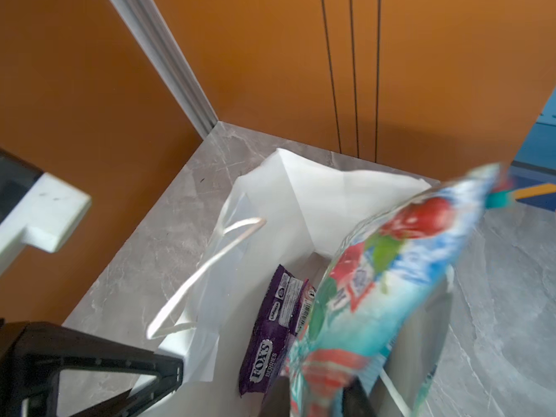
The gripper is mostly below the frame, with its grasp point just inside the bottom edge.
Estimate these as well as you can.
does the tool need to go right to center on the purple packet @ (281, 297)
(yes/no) No.
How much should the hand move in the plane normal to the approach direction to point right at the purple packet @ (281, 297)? Left: 42mm, down: 119mm.
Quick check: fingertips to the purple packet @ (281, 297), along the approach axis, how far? Approx. 192mm.
